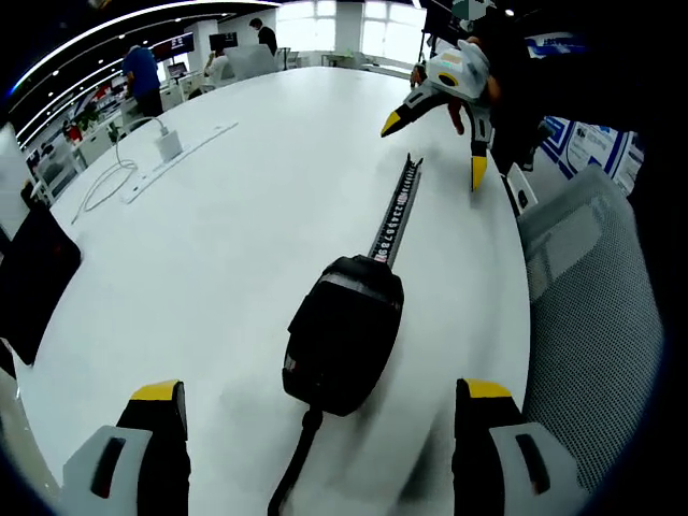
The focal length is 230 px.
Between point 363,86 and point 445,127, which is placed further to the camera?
point 363,86

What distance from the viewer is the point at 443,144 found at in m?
0.394

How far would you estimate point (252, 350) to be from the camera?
0.161 m

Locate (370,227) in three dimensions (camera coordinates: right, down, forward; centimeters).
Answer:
(4.1, -4.9, 23.5)

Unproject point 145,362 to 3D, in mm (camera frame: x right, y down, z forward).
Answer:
(-165, 79, 142)

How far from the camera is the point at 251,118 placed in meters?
0.418

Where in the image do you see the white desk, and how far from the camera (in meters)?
[214,237], 0.219 meters

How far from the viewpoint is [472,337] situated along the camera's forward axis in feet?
0.569

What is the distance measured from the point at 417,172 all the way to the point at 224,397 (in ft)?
1.154

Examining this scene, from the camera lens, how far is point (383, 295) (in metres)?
0.093

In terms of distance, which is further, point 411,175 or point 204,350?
point 411,175

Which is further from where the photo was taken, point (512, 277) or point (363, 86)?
point (363, 86)

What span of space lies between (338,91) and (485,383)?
32.91 inches

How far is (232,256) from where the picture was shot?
207 millimetres

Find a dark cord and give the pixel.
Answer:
(291, 473)

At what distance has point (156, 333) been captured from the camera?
0.158 m

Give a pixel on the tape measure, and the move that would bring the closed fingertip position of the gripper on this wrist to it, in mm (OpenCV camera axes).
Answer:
(344, 333), offset (2, -35, -27)

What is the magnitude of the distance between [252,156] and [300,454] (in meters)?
0.374

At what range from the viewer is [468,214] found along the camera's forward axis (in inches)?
10.39

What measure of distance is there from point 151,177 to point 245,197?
23.6cm
